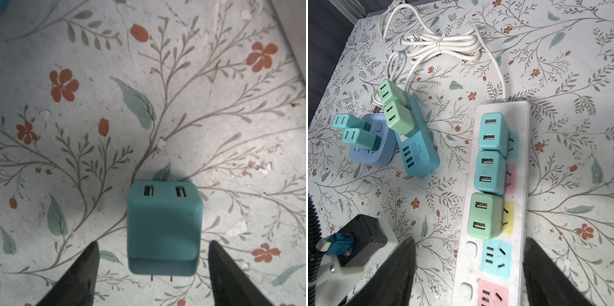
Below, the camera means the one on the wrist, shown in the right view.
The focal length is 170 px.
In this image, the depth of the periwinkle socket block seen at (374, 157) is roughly 33 centimeters.
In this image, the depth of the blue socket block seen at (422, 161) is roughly 28 centimeters.
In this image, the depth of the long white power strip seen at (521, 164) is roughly 21 centimeters.
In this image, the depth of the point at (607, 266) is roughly 17 centimeters.
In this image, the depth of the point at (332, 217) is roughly 38 centimeters.
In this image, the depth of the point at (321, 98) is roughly 57 centimeters.
